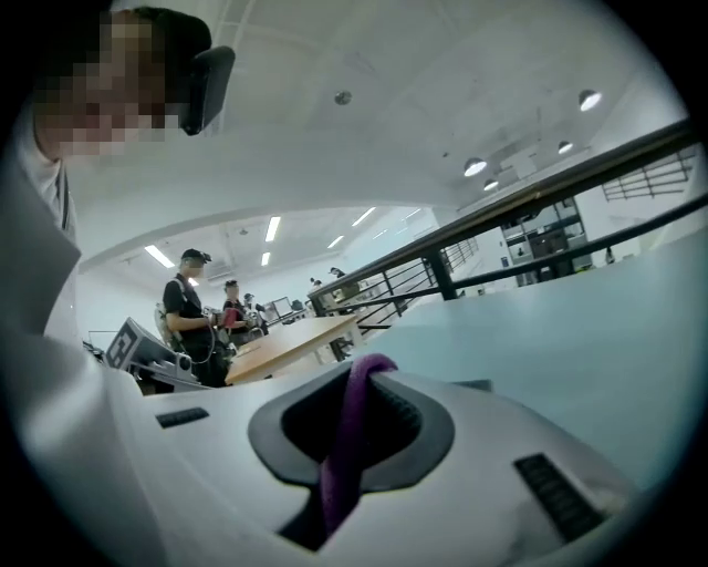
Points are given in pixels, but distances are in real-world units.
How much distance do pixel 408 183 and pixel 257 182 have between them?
3100 mm

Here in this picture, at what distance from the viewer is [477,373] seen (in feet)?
0.65

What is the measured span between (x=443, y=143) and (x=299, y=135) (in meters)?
2.90

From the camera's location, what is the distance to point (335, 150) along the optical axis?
234.4 cm

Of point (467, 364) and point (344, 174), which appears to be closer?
point (467, 364)

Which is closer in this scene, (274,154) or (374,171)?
(274,154)

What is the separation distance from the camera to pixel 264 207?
1.75 m

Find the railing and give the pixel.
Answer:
[532, 210]

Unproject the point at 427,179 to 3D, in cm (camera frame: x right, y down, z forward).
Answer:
(187.5, -257.5, 375.5)

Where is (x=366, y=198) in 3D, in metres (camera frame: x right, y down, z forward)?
(0.196, -1.359, 2.651)

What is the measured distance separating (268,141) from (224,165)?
732 mm

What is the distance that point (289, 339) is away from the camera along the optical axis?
1.05 meters

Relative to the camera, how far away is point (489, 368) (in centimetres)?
19.4

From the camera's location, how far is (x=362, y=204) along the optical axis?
2.71m

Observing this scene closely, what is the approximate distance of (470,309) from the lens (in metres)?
0.42

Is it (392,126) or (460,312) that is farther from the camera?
(392,126)

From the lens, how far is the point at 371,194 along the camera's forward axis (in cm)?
274.3

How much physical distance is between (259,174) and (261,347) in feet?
6.39
